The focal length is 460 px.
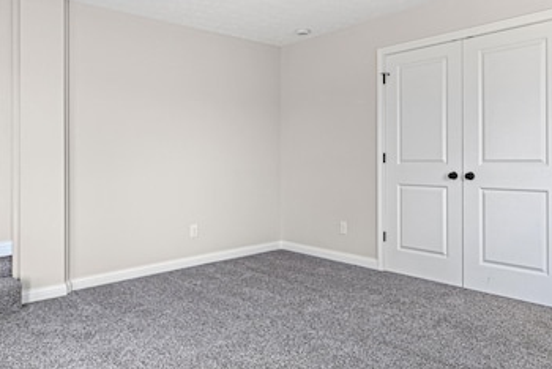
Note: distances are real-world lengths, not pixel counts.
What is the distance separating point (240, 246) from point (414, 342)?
8.69ft

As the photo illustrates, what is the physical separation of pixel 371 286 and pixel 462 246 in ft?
2.67

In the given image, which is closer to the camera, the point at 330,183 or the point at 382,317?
the point at 382,317

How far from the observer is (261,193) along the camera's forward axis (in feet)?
17.0

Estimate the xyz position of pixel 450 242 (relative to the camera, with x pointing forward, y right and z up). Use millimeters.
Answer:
(3812, 1465, -474)

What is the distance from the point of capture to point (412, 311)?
318 centimetres

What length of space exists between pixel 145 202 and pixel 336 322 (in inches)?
86.7

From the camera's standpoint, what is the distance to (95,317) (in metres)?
3.19

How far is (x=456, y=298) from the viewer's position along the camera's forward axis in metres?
3.43

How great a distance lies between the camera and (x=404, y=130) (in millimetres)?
4069

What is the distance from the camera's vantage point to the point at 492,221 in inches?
138

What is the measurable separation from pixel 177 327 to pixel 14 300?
4.16 feet

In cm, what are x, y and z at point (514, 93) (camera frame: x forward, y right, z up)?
(330, 178, 68)

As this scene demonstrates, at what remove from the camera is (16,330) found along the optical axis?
2.99 m

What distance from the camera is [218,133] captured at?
189 inches

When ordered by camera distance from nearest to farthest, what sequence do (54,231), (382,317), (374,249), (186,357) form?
(186,357) < (382,317) < (54,231) < (374,249)

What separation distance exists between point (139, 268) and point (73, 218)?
2.44 ft

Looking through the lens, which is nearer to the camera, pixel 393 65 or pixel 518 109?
pixel 518 109

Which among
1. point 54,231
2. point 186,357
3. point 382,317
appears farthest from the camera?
point 54,231

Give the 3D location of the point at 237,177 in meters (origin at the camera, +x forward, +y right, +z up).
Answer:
(4.98, -0.41, 0.09)

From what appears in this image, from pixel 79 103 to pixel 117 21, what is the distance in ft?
2.68

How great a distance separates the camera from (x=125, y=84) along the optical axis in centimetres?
415

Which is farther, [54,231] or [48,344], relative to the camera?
[54,231]
